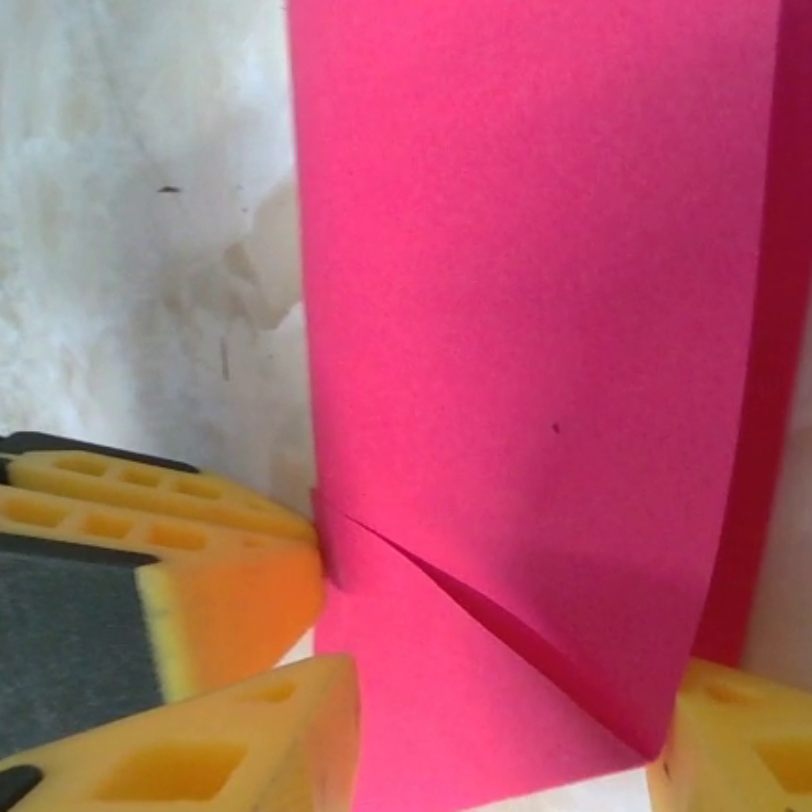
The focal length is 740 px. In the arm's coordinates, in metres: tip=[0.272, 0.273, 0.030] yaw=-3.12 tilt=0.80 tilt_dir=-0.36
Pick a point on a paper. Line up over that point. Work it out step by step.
Paper: at (532, 127)
Spot straight below the gripper: (578, 645)
Offset right in the image ~ -0.008 m
Offset up in the image ~ 0.071 m
Image right, in the arm's axes = (cos(yaw), sin(yaw)) = (cos(-3.12), sin(-3.12)) = (-1.000, -0.022)
Image up, in the arm's axes = (-sin(yaw), cos(yaw)) = (0.022, -1.000)
Move = offset right * image right + offset up * image up = -0.008 * (-1.000, -0.022) + 0.071 * (0.022, -1.000) = (0.010, -0.071) m
Target = tip + move = (0.272, 0.273) + (0.010, -0.071) = (0.282, 0.202) m
Distance to move = sqrt(0.010**2 + (-0.071)**2) = 0.072 m
Lined up before the move (within 0.02 m)? 0.072 >= 0.02, so no
